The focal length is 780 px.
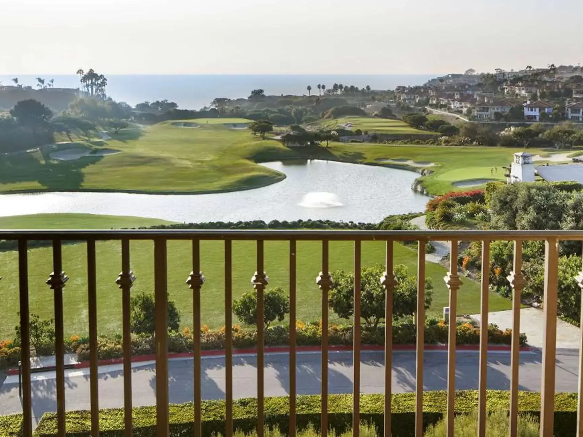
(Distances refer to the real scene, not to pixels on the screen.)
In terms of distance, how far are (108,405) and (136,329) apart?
2.30 m

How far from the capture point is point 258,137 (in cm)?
1319

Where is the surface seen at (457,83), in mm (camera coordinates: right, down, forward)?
(3086, -2521, 14515)

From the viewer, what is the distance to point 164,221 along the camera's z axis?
13.1 metres

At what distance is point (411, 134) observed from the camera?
13400mm

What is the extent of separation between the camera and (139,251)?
1435cm

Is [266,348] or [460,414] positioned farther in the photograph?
[266,348]

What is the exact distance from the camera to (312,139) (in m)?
13.2

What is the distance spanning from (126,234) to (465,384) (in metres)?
9.38

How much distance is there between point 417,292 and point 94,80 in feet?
40.7

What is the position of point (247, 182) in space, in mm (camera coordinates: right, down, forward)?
(-730, -608, 13137)

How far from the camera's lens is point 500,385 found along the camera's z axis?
11742 mm

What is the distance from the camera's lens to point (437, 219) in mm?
13760

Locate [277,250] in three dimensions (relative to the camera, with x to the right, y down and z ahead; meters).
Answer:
(-0.26, 0.62, 14.74)

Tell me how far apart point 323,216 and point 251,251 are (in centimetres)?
270

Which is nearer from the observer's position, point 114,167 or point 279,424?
point 279,424

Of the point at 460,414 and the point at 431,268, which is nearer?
the point at 460,414

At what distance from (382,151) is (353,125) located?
728 millimetres

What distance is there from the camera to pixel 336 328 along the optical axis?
13.3 meters

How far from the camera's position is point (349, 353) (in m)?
12.8

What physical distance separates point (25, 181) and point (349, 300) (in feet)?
18.1
